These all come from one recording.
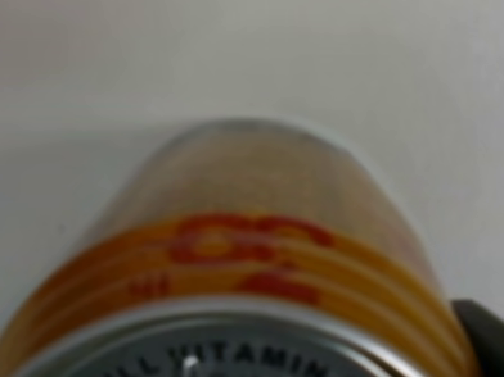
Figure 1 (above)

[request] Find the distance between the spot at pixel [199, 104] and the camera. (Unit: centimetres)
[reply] 17 centimeters.
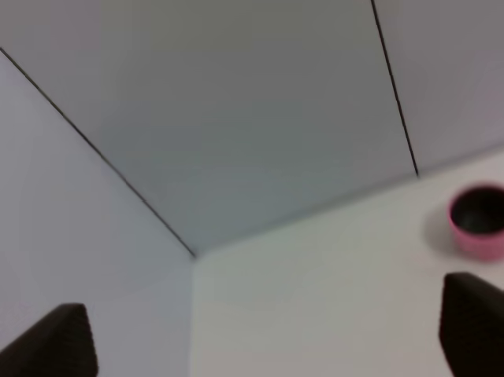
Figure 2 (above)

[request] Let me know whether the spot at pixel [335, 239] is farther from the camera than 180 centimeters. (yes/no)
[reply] No.
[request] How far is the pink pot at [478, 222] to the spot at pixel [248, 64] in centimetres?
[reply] 36 centimeters.
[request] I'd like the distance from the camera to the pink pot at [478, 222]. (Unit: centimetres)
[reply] 63 centimeters.
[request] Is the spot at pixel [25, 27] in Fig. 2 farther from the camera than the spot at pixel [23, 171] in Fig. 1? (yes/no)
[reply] Yes.
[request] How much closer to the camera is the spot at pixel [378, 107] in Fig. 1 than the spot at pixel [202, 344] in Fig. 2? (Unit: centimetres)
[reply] 56 centimeters.
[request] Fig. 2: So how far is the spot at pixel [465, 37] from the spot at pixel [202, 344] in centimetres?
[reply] 56 centimeters.
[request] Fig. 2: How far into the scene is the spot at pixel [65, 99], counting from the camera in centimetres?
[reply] 61 centimeters.
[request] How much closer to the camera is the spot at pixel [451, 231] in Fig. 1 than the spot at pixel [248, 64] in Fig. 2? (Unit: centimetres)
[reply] 42 centimeters.
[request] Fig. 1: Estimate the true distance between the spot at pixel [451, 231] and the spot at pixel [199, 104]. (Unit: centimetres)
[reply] 6 centimeters.
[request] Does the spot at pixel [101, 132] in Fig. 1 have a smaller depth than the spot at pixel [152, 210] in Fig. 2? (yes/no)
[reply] Yes.
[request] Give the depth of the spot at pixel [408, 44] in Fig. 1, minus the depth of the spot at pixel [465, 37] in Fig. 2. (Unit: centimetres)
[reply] -43 centimeters.
